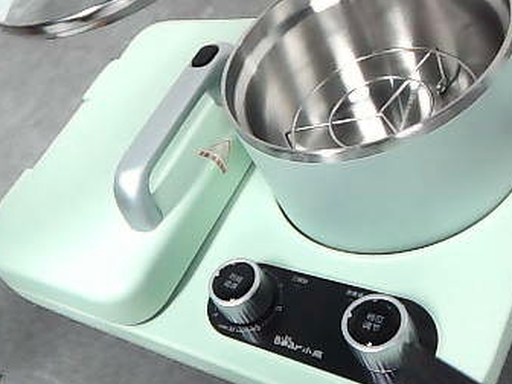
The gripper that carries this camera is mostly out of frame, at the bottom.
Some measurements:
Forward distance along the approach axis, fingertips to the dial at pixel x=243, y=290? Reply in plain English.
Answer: About 234 mm along the axis.
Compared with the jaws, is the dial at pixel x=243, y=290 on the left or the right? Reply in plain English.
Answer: For the dial at pixel x=243, y=290, it's right.
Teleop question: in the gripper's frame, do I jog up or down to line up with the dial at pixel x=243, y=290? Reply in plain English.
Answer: Shift down.
